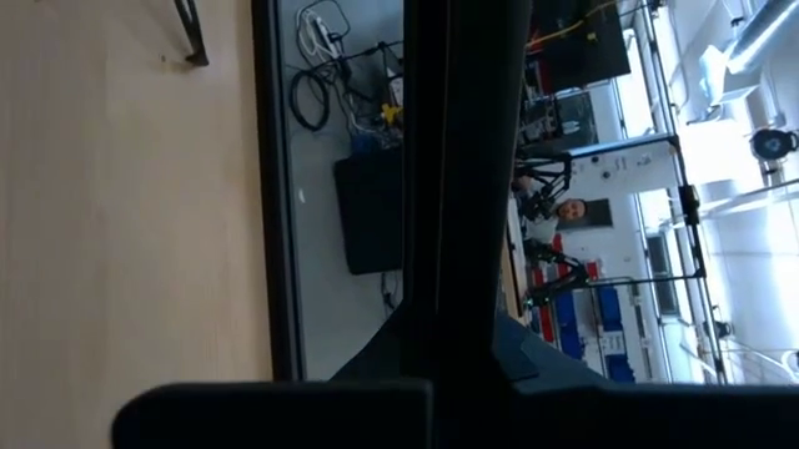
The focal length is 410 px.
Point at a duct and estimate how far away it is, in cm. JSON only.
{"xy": [772, 23], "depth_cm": 295.4}
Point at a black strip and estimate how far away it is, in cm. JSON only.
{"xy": [272, 145], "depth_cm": 36.1}
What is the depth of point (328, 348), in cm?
187.7
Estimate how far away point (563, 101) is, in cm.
375.1
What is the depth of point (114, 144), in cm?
23.3
